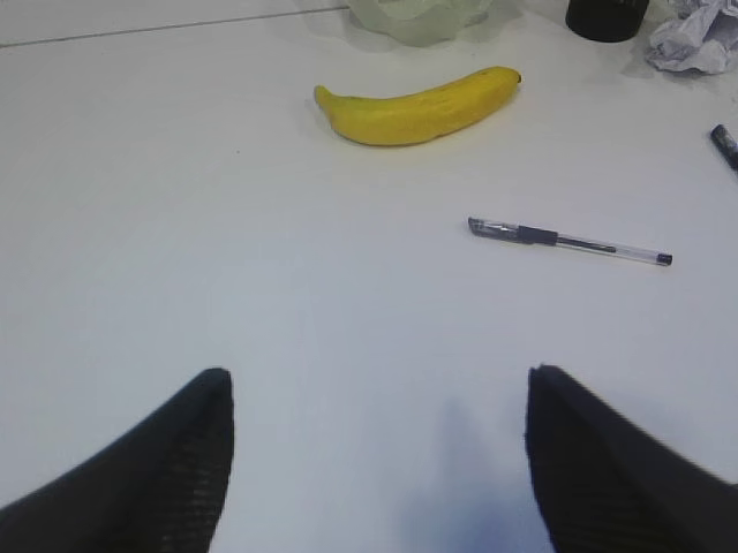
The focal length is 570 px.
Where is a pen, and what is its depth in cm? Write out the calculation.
Location: (490, 229)
Opposite edges: (468, 225), (672, 259)
Apparent size = sqrt((672 - 468)**2 + (259 - 225)**2) = 207 px
Actual size ~ 15.0 cm
Depth = focal length * actual size / apparent size = 570 * 15.0 / 207 = 41.3 cm
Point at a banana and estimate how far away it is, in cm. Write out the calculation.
Location: (423, 115)
Opposite edges: (329, 118), (508, 99)
Apparent size = sqrt((508 - 329)**2 + (118 - 99)**2) = 180 px
Actual size ~ 16.7 cm
Depth = focal length * actual size / apparent size = 570 * 16.7 / 180 = 52.9 cm
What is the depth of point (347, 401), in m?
0.360
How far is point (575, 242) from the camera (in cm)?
43.4
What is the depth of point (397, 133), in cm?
49.0
